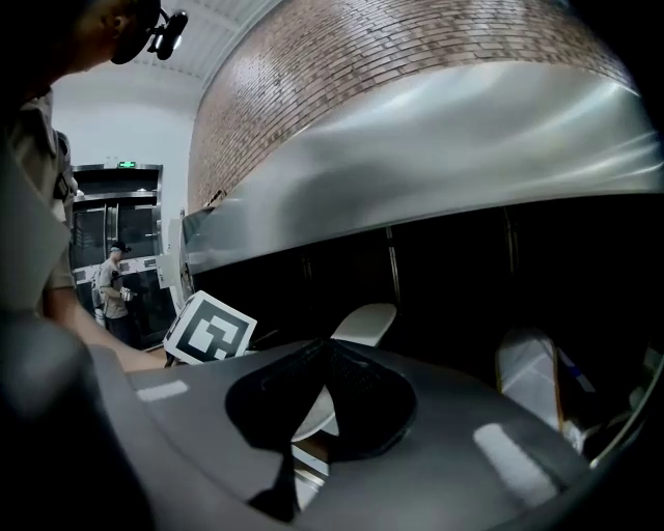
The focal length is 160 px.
Need to know the nearer one: the spot at pixel column 237, row 156 or the spot at pixel column 283, row 130. Reply in plain English.
The spot at pixel column 283, row 130 is nearer.
Depth ordering question: the spot at pixel column 218, row 184 in front of the spot at pixel column 293, row 127 relative to the camera? Reply YES or NO.
NO
closest to cam between the spot at pixel column 287, row 145 and the spot at pixel column 214, row 160? Reply in plain English.
The spot at pixel column 287, row 145 is nearer the lens.
Along the viewing direction, how far away is the spot at pixel column 193, row 200? Reply in plain English.
It's 215.2 centimeters away.
